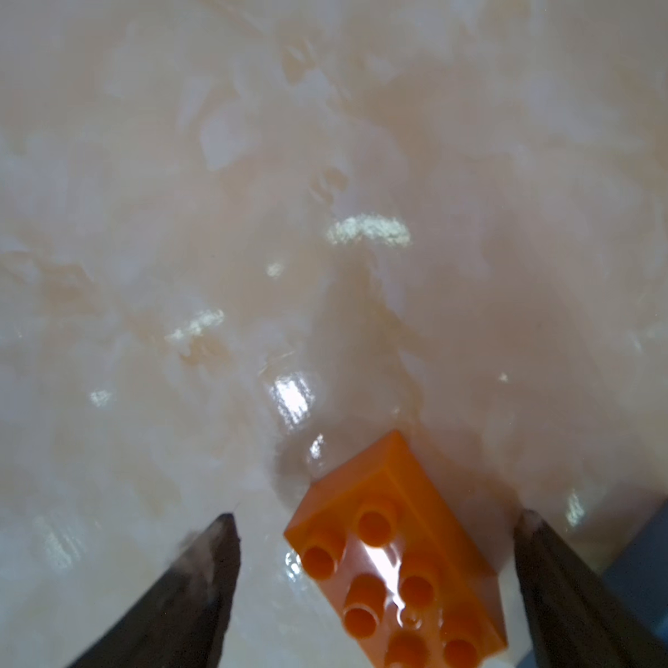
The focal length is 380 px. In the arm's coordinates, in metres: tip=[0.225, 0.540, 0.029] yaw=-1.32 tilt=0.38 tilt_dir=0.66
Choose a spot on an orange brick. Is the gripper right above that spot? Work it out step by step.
Orange brick: pixel (401, 571)
Spot straight below the gripper: (370, 542)
Offset right in the picture ≈ 0.009 m
Offset up in the picture ≈ 0.002 m
Picture right, in the arm's axes = (cos(yaw), sin(yaw)) = (cos(-1.32), sin(-1.32)) = (0.248, -0.969)
Picture up, in the arm's axes = (-sin(yaw), cos(yaw)) = (0.969, 0.248)
Move = offset right · picture right + offset up · picture up = 0.009 · (0.248, -0.969) + 0.002 · (0.969, 0.248) = (0.004, -0.008) m
New position = tip + move = (0.225, 0.540) + (0.004, -0.008) = (0.229, 0.532) m
Distance to move = √(0.004² + (-0.008)²) = 0.009 m
Lined up (within 0.02 m)? 0.009 < 0.02, so yes
